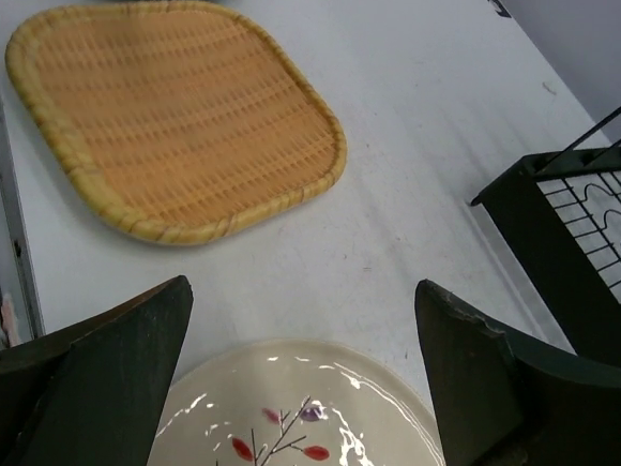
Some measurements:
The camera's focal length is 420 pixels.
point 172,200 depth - 259 mm.
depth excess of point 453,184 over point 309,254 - 103 mm.
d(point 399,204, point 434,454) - 193 mm.
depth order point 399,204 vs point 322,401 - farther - Point 399,204.
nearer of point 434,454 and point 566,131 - Point 434,454.
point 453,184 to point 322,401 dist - 252 mm.
